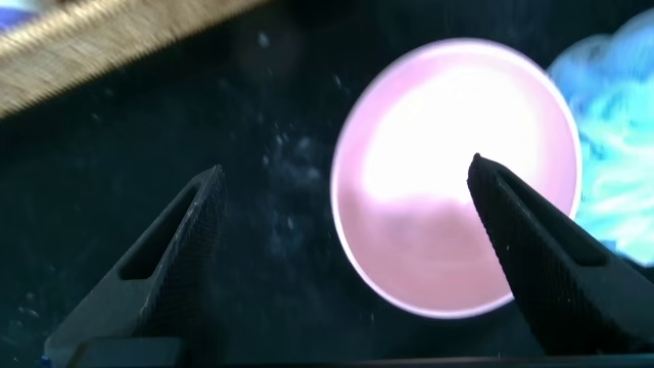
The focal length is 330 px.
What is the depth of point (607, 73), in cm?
20.0
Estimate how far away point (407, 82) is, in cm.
18.2
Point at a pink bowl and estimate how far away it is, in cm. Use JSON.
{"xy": [462, 101], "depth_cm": 21.0}
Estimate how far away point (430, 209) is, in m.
0.240
